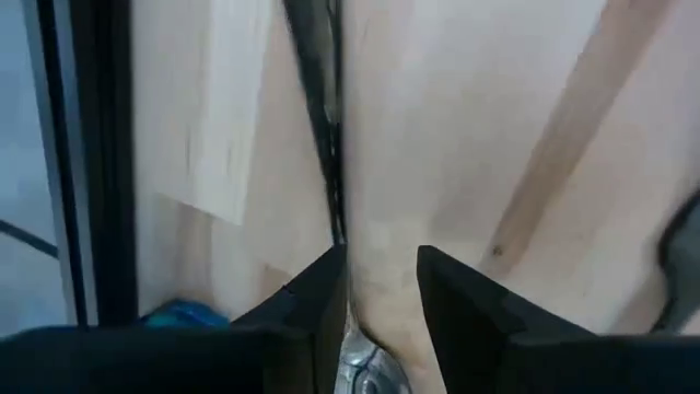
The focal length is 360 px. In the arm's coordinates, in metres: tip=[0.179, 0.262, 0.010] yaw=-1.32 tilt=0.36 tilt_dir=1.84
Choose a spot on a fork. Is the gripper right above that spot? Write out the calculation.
Fork: pixel (369, 375)
Spot straight below the gripper: (395, 244)
Offset right in the picture ≈ -0.008 m
Offset up in the picture ≈ -0.060 m
Picture right, in the arm's axes = (cos(yaw), sin(yaw)) = (cos(-1.32), sin(-1.32)) = (0.248, -0.969)
Picture up, in the arm's axes = (-sin(yaw), cos(yaw)) = (0.969, 0.248)
Move = offset right × picture right + offset up × picture up = -0.008 × (0.248, -0.969) + (-0.060) × (0.969, 0.248) = (-0.060, -0.007) m
Goal = tip + move = (0.179, 0.262) + (-0.060, -0.007) = (0.119, 0.255) m
Distance to move = √((-0.060)² + (-0.007)²) = 0.060 m
Lined up (within 0.02 m)? 0.060 ≥ 0.02, so no
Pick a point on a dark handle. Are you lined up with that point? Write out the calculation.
Dark handle: pixel (319, 131)
Spot straight below the gripper: (395, 244)
Offset right in the picture ≈ -0.027 m
Offset up in the picture ≈ 0.037 m
Picture right, in the arm's axes = (cos(yaw), sin(yaw)) = (cos(-1.32), sin(-1.32)) = (0.248, -0.969)
Picture up, in the arm's axes = (-sin(yaw), cos(yaw)) = (0.969, 0.248)
Move = offset right × picture right + offset up × picture up = -0.027 × (0.248, -0.969) + 0.037 × (0.969, 0.248) = (0.029, 0.035) m
Goal = tip + move = (0.179, 0.262) + (0.029, 0.035) = (0.208, 0.297) m
Distance to move = √(0.029² + 0.035²) = 0.045 m
Lined up (within 0.02 m)? 0.045 ≥ 0.02, so no
